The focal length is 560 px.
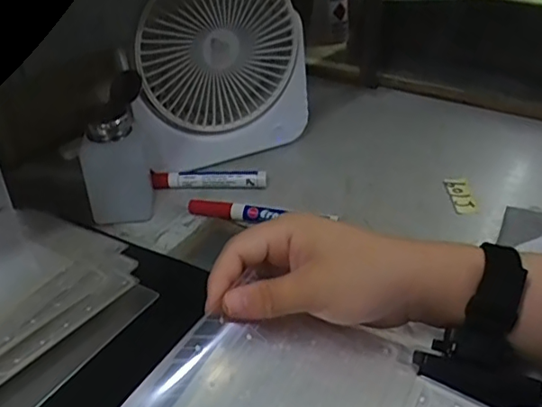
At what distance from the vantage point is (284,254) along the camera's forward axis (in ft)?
1.127

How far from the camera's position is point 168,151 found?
0.574 m

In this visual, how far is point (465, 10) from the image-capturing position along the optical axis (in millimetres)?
710

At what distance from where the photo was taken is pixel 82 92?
66.7cm

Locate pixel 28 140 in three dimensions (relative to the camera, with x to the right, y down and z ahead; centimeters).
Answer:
(-28.3, -7.3, 65.1)

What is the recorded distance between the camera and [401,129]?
2.278 feet

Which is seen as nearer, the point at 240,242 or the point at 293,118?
the point at 240,242

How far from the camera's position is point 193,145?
0.585 m

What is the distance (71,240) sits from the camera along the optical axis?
0.449 m

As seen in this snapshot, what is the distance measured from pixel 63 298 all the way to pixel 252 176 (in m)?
0.231

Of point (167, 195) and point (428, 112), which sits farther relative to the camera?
point (428, 112)

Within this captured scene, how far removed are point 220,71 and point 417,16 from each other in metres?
0.388

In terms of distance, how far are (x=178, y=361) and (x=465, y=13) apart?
1.982 feet

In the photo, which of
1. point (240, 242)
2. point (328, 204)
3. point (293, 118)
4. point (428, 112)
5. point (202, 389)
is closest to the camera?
point (202, 389)

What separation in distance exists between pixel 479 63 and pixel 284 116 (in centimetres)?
32.4

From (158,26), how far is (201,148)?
135 millimetres

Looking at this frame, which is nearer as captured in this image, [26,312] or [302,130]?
[26,312]

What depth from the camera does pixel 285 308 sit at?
334 millimetres

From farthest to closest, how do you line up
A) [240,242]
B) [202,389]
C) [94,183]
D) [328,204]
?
[328,204] > [94,183] > [240,242] > [202,389]

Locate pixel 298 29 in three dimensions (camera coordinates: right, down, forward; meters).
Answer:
(0.028, -0.177, 0.566)

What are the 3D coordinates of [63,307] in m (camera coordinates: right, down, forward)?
(-0.144, 0.072, 0.388)

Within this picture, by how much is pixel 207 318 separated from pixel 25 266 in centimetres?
16.8

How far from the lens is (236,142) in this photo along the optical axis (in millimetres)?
607
